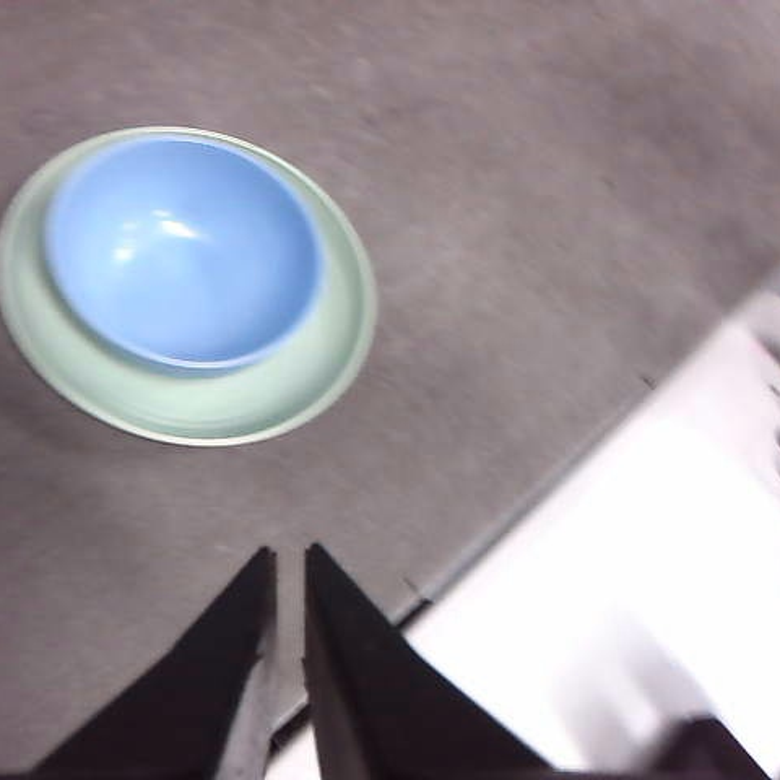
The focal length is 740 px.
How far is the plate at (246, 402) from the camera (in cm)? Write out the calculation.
Real size ≈ 17.8 cm
Edges: (184, 129), (184, 444)
Apparent size = 444 − 129 = 315 px
Distance = focal length × real size ÷ apparent size = 740 × 17.8 ÷ 315 = 41.8 cm
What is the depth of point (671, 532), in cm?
43.3
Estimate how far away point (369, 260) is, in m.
0.464
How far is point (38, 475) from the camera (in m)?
0.363
